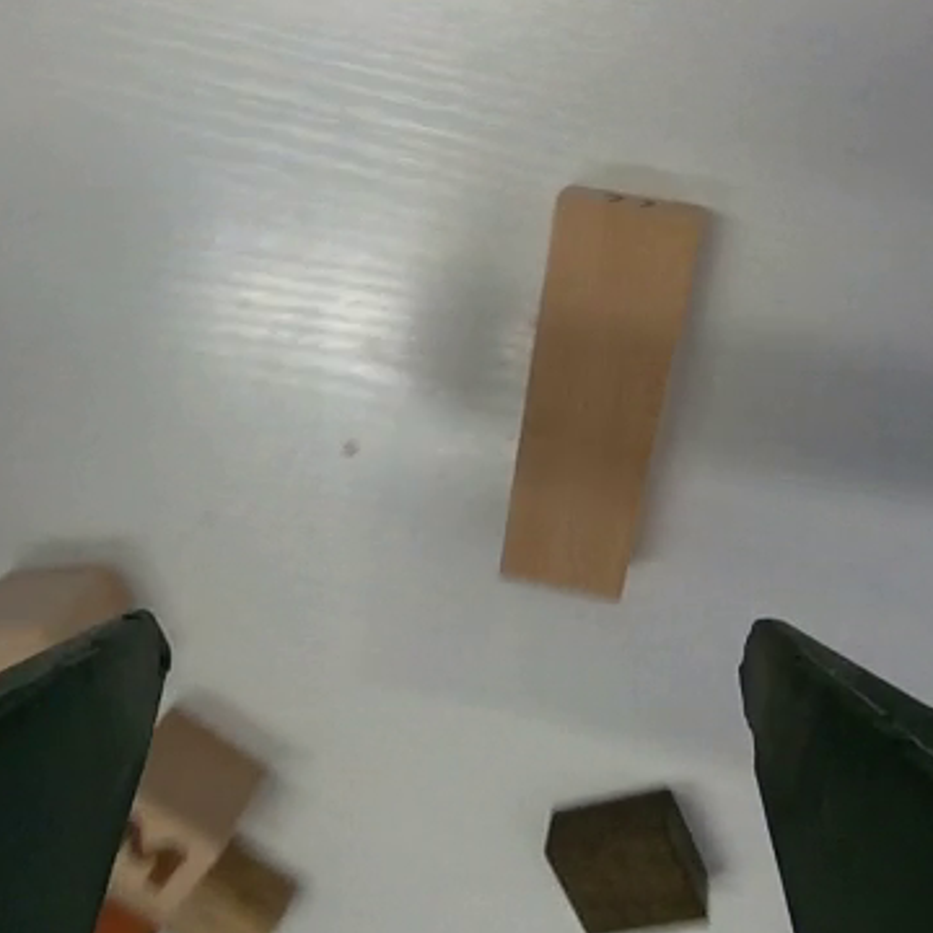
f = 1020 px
Is the longer light tan wood block at (623, 263) small enough across to fit a 50 mm opening?
Options: No | Yes
Yes
What's the end-to-end length of the longer light tan wood block at (623, 263)?
Options: 128 mm | 75 mm | 219 mm
75 mm
How wide does the dark square block at (628, 864) measure?
Options: 21 mm | 14 mm | 32 mm
32 mm
Of the long tan wooden block at (200, 781) and the longer light tan wood block at (623, 263), which lies nearer to the camera?
Options: the longer light tan wood block | the long tan wooden block
the longer light tan wood block
